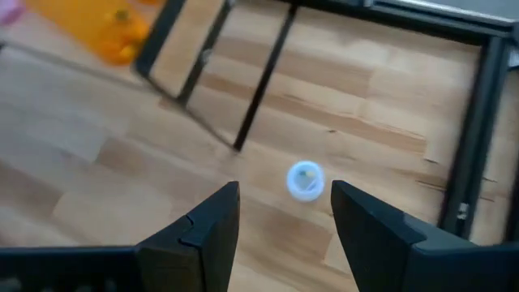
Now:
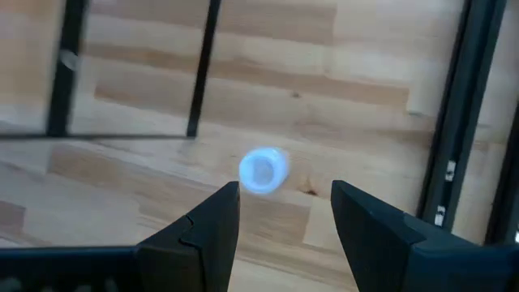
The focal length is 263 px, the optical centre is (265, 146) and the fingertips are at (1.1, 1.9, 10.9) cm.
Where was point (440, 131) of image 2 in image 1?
[453, 179]
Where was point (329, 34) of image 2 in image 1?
[365, 89]
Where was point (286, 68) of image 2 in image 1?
[326, 109]
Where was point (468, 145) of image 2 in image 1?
[476, 190]
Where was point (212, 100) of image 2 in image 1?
[259, 124]
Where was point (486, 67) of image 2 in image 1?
[490, 131]
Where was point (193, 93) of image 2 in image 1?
[245, 116]
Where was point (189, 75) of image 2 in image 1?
[245, 101]
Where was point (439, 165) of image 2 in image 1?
[452, 206]
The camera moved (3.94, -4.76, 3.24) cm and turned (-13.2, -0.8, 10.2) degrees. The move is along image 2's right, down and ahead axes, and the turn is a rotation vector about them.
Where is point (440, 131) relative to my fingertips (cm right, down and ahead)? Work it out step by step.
Same point in image 1: (453, 179)
Lens distortion: small
With the camera's turn undone = (453, 179) rotated by (13.2, 0.8, -10.2) degrees = (458, 83)
Shift in y = 83 - 131 = -48 px
Pixels from centre = 83 - 146 = -63 px
Depth = (focal length * move down - pixels from centre * move ahead) / shift = (263 * (-4.76) - (-63) * 3.24) / (-48) = (-1251.88 - (-204.12)) / (-48) = -1047.76 / (-48) = 21.8 cm
Right of the camera: about 14.7 cm
Down from the camera: about -1.2 cm
Offset = (right, down, depth) - fingertips = (14.7, -1.2, 21.8) - (1.1, 1.9, 10.9) = (13.6, -3.1, 10.9) cm
Would the fingertips close on that exact spot? no
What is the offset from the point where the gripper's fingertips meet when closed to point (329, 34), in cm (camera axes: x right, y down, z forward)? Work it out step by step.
Same point in image 1: (365, 89)
Lens distortion: small
With the camera's turn undone = (365, 89) rotated by (13.2, 0.8, -10.2) degrees = (360, 1)
Shift in y = 1 - 34 = -33 px
Pixels from centre = 1 - 146 = -145 px
Depth = (focal length * move down - pixels from centre * move ahead) / shift = (263 * (-4.76) - (-145) * 3.24) / (-33) = (-1251.88 - (-469.8)) / (-33) = -782.08 / (-33) = 23.7 cm
Right of the camera = (x - centre x) * depth / focal length = (329 - 265) * 23.7 / 263 = 5.8 cm
Down from the camera = (y - centre y) * depth / focal length = (34 - 146) * 23.7 / 263 = -10.1 cm
Offset = (right, down, depth) - fingertips = (5.8, -10.1, 23.7) - (1.1, 1.9, 10.9) = (4.7, -12.0, 12.8) cm
Would the fingertips close on that exact spot? no
